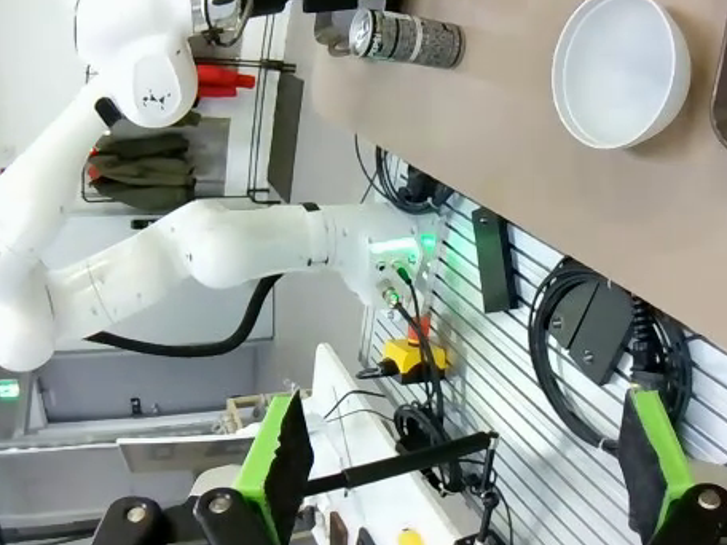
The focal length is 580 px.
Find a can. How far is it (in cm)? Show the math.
Pixel: (399, 37)
Edge pixels: (349, 31), (463, 47)
Apparent size = √((463 − 349)² + (47 − 31)²) = 115 px
True size ≈ 12.4 cm
Distance from the camera = focal length × true size / apparent size = 580 × 12.4 / 115 = 62.5 cm
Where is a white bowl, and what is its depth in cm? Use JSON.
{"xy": [622, 59], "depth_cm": 41.9}
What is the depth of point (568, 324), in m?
0.675
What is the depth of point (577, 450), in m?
0.678
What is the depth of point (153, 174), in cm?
354.8
